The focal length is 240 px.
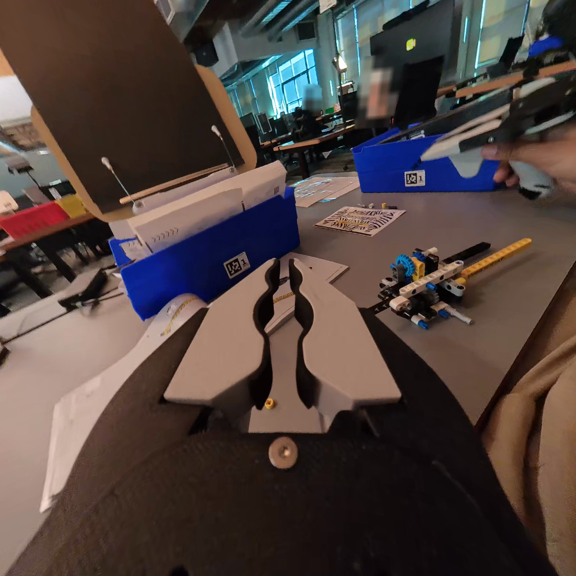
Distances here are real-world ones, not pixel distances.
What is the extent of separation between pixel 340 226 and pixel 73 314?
0.54 m

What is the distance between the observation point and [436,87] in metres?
2.06

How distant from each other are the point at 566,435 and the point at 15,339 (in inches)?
28.26

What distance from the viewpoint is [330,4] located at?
6.900 ft

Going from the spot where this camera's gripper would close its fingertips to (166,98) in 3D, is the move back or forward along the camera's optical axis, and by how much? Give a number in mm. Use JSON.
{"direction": "forward", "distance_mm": 312}

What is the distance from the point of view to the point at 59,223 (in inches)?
52.55

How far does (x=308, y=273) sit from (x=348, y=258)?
0.880 feet

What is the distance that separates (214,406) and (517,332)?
25.3cm

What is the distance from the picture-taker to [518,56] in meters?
3.42

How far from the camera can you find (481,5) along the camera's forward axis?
4630 millimetres

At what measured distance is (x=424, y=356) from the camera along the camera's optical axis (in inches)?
8.16

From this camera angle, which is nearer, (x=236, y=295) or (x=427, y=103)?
(x=236, y=295)

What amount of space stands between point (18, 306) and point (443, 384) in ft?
12.96

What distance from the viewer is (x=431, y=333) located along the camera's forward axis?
0.22 metres

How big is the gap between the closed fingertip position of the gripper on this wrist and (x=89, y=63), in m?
0.59

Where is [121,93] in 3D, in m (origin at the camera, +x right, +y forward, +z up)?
(-0.304, 0.441, 0.355)

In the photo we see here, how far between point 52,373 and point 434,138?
70.1 cm

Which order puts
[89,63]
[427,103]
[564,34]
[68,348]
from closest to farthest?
[564,34] < [68,348] < [89,63] < [427,103]

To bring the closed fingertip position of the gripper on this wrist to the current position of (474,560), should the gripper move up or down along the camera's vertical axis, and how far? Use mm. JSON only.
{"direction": "down", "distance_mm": 57}

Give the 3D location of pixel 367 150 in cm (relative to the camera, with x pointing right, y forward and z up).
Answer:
(17.4, 52.8, 30.1)

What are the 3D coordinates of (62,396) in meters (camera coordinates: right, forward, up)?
(-0.264, 0.283, -0.127)

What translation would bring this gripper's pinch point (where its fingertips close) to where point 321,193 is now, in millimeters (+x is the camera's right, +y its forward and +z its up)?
(98, 552, 262)

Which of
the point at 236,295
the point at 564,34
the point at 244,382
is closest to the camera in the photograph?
the point at 244,382

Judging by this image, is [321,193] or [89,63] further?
[321,193]

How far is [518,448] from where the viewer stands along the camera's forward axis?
0.473ft

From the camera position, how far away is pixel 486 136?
0.894 feet

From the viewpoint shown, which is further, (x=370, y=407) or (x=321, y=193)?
(x=321, y=193)
